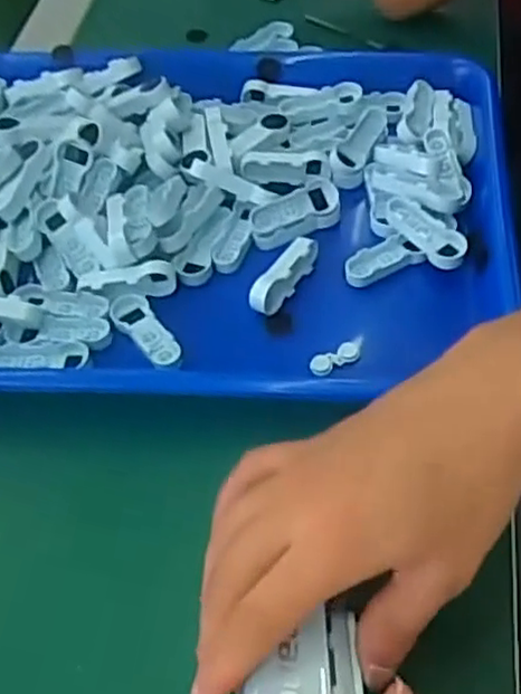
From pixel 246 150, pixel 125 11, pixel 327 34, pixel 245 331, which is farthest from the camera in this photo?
pixel 125 11

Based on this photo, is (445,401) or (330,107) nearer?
(445,401)

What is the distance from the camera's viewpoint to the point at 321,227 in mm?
406

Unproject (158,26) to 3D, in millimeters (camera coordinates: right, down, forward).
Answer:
(-83, -264, 628)

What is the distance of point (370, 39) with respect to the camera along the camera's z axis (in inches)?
19.35

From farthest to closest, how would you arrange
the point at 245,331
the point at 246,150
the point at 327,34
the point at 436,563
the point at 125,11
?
the point at 125,11, the point at 327,34, the point at 246,150, the point at 245,331, the point at 436,563

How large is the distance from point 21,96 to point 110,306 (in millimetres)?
164

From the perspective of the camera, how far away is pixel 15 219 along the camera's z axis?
0.406 meters

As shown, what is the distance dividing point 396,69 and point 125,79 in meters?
0.162

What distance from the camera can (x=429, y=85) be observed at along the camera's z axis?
443mm

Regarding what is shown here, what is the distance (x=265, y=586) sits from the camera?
23.9 centimetres

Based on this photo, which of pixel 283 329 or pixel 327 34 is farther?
pixel 327 34

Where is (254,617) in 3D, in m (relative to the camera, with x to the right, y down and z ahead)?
(-0.002, 0.086, 0.239)

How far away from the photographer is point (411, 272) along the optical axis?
0.388 meters

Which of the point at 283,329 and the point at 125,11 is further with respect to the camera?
the point at 125,11

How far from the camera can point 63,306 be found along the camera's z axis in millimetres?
386

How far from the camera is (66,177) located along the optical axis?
41.0 centimetres

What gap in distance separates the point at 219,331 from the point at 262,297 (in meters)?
0.027

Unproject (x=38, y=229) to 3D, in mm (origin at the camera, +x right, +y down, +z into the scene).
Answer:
(-116, -62, 404)

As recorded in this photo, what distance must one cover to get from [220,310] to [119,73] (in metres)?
0.173

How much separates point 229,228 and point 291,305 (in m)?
0.058

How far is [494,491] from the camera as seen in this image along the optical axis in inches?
9.38

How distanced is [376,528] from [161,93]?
0.304 m
